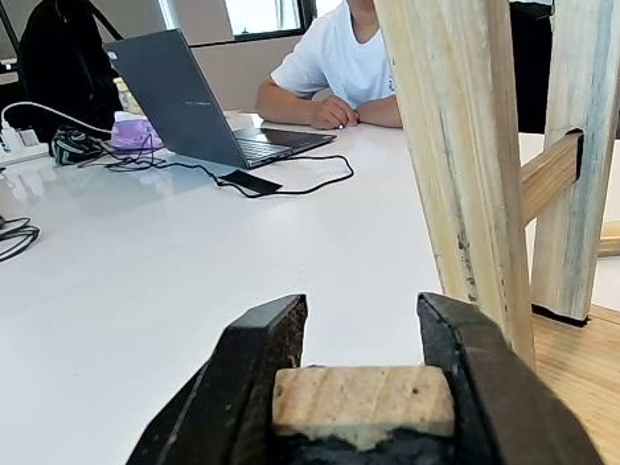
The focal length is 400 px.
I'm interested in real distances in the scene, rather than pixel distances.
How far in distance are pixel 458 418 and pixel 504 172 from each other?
10.4 centimetres

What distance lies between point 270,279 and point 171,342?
11.1 cm

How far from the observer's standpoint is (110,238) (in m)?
0.575

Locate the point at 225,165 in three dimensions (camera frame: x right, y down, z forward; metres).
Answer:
(-0.162, -0.127, 0.827)

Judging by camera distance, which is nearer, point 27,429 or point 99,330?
point 27,429

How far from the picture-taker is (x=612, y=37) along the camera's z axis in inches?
8.22

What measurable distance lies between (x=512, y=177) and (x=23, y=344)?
413 mm

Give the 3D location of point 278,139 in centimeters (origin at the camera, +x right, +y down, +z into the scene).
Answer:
(-6.9, -20.9, 95.8)

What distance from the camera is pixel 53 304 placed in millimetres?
427

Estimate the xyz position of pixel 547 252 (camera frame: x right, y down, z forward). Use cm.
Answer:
(15.3, 1.3, 24.5)

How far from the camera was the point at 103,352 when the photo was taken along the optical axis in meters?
0.341

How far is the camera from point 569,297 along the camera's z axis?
0.240 m

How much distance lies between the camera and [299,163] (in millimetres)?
783

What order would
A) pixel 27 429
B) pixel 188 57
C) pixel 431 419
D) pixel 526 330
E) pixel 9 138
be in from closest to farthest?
1. pixel 431 419
2. pixel 526 330
3. pixel 27 429
4. pixel 188 57
5. pixel 9 138

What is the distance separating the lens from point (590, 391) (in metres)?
0.196

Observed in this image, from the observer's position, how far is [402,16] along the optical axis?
0.131 metres

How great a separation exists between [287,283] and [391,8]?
29.2cm

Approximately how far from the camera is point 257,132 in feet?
3.528

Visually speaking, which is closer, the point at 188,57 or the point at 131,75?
the point at 188,57

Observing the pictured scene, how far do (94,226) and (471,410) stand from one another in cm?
65.9

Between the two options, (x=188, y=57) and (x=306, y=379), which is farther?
(x=188, y=57)

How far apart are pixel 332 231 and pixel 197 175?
0.405 m

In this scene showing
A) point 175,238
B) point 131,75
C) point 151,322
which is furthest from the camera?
point 131,75
